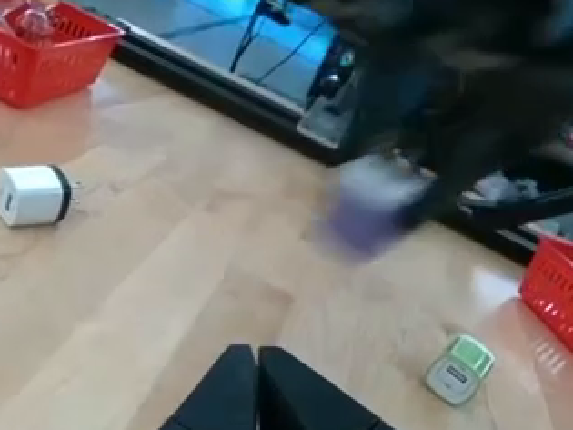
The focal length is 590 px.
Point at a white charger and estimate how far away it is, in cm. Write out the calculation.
Position in the image: (35, 190)
Edges: (34, 166), (34, 225)
Apparent size = 225 - 166 = 59 px
Real size: about 3.3 cm
Distance from the camera = focal length * real size / apparent size = 590 * 3.3 / 59 = 33.0 cm
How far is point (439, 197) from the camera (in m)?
0.247
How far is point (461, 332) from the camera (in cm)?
43.8
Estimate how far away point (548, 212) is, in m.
0.585
